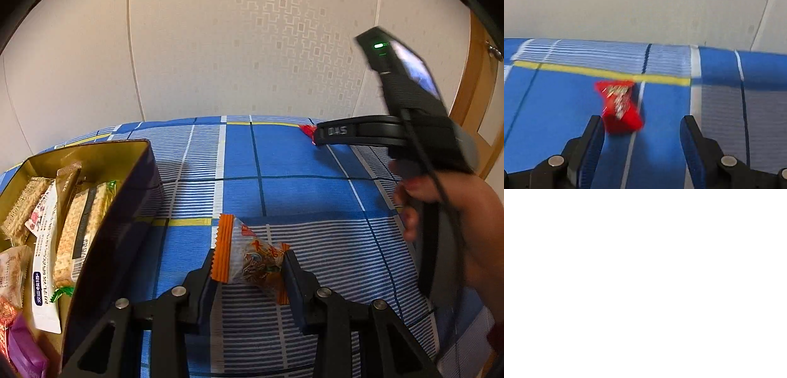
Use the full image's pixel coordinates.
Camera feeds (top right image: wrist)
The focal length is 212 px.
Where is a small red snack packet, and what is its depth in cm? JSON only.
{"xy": [620, 107], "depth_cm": 13.3}
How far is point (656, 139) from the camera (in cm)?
13.0
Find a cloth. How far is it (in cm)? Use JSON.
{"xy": [783, 126], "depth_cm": 12.3}
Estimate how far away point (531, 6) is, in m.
0.213
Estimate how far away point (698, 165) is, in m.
0.074
